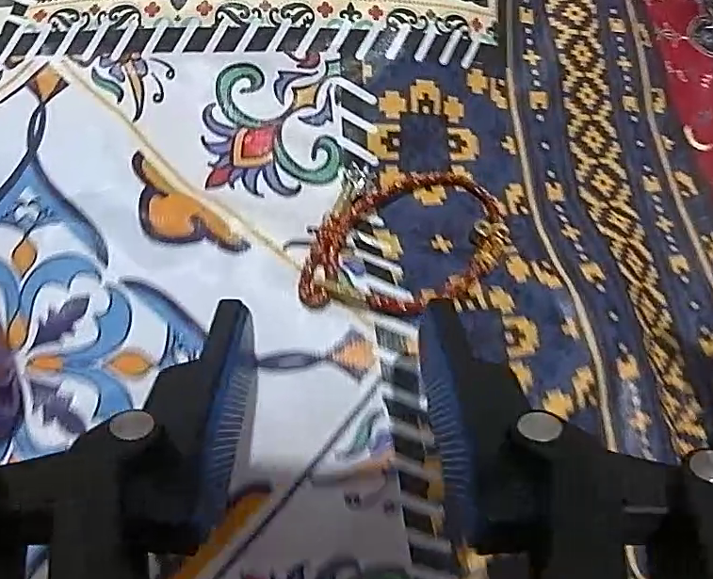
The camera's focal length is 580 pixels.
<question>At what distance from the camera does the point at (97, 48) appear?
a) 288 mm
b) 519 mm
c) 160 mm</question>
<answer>c)</answer>
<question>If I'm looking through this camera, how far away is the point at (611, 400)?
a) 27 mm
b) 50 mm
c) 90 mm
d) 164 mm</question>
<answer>d)</answer>
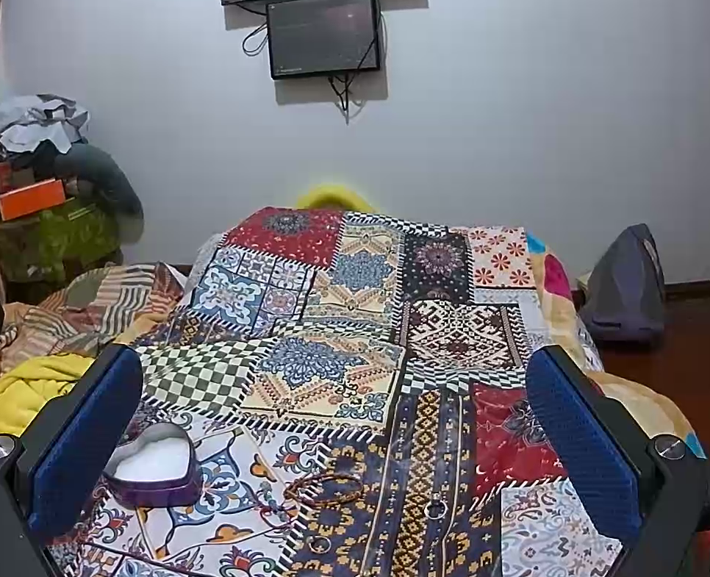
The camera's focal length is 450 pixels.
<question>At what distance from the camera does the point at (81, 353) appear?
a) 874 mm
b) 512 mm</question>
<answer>a)</answer>
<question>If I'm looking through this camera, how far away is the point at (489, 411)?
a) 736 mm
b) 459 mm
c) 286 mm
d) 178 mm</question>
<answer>b)</answer>
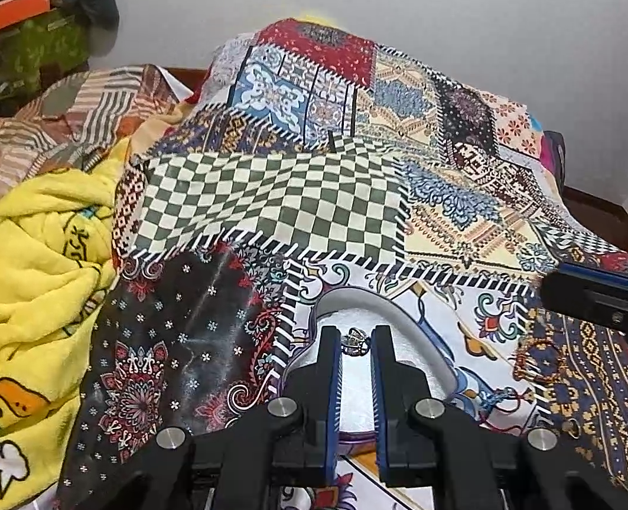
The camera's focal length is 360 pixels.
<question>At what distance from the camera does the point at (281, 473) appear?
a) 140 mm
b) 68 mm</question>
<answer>b)</answer>
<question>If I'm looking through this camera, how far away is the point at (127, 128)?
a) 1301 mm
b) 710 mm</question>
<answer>b)</answer>
